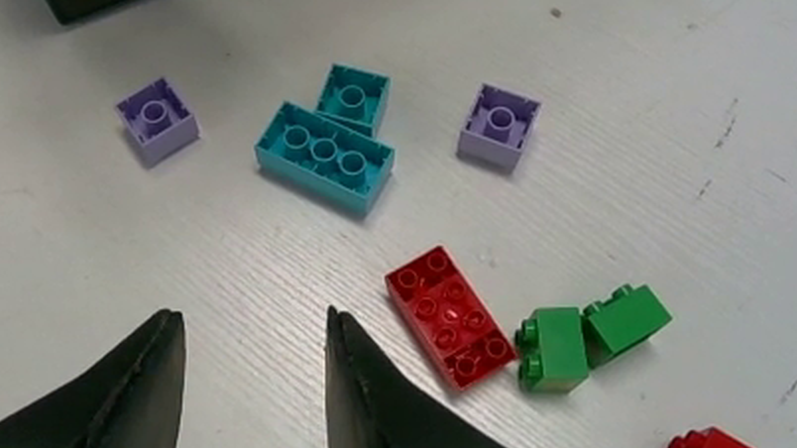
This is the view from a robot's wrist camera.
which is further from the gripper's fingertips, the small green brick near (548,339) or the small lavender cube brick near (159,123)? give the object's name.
small lavender cube brick
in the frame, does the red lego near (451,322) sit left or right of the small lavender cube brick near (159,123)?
right
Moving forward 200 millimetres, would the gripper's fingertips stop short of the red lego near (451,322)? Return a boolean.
false
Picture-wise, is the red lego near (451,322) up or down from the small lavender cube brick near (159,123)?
down
